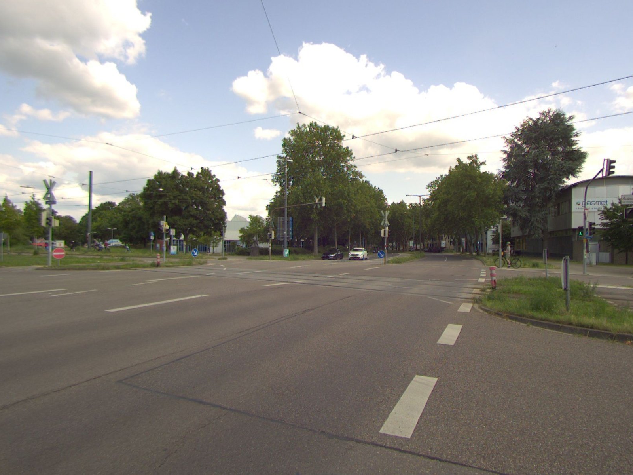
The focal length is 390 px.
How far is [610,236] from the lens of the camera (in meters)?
35.7

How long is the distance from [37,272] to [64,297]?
36.0ft

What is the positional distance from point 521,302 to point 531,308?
0.58 metres

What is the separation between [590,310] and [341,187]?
43.8 metres

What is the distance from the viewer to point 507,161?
49.2 meters

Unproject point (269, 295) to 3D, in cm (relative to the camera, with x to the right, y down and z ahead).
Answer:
(-122, 147, 1019)

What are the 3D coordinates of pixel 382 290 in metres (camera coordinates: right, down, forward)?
(2.02, 1.57, 11.83)

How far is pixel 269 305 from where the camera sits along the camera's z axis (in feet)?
28.8

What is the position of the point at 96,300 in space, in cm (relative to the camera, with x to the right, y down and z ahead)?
(-516, 142, 935)

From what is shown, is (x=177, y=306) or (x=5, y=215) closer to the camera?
(x=177, y=306)

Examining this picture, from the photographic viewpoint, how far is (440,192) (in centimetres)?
5855

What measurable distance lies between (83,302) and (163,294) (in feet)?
6.28

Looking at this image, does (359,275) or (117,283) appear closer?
(117,283)

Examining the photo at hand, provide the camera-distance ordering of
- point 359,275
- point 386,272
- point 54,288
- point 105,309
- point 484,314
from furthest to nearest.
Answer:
point 386,272, point 359,275, point 54,288, point 105,309, point 484,314

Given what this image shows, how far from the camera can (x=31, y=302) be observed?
9.04 m

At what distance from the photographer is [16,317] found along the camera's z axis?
7.36 metres

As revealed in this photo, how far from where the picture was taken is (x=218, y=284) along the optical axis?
510 inches

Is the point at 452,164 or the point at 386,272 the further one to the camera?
the point at 452,164

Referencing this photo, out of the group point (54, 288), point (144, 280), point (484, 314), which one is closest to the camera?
point (484, 314)

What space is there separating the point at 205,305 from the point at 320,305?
8.48 feet

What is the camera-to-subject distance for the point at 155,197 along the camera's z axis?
56.3 m

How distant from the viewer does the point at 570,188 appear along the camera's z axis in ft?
150

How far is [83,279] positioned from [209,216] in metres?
44.8
